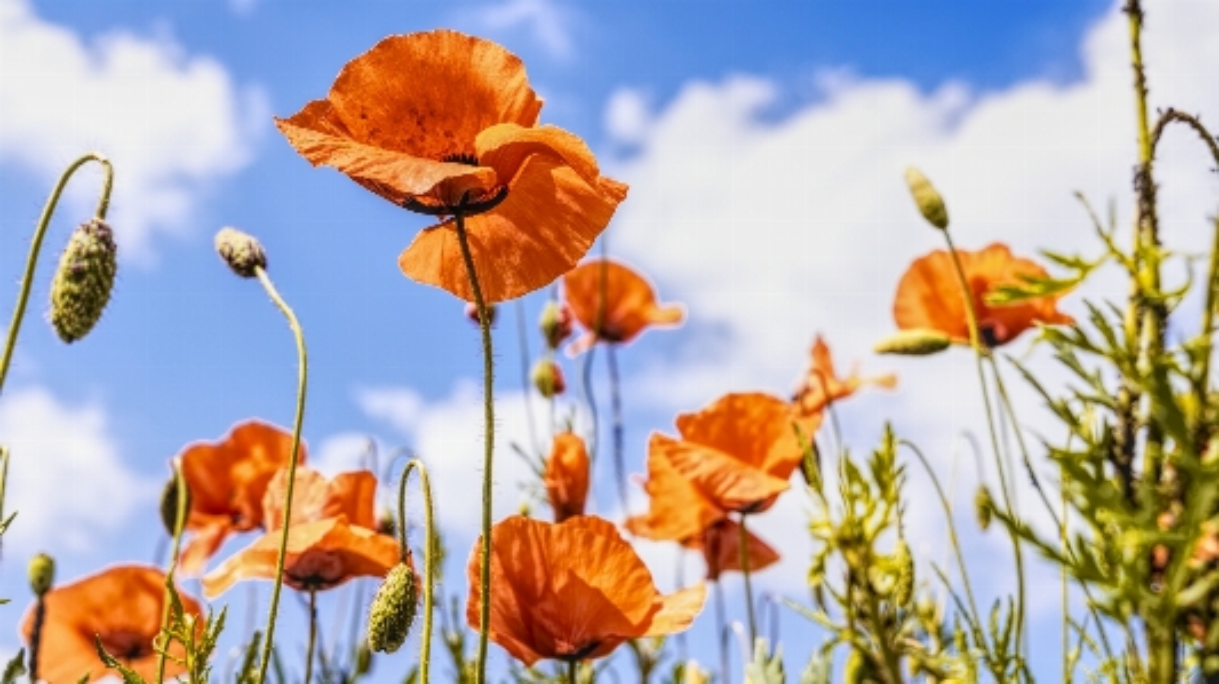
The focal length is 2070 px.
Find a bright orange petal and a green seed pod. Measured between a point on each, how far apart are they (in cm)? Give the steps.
Bright orange petal: pixel (518, 234), depth ≈ 42.9 cm
Green seed pod: pixel (83, 280), depth ≈ 39.5 cm
Gap across the image ≈ 8.2 cm
Depth gap = 42.9 - 39.5 = 3.4 cm
Straight-line distance = sqrt(gap across the image^2 + depth gap^2) = sqrt(8.2^2 + 3.4^2) = 8.9 cm
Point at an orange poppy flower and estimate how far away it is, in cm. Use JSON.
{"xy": [463, 158], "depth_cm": 42.8}
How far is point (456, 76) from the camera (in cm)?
42.2
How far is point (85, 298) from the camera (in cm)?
39.5
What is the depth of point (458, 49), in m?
0.422
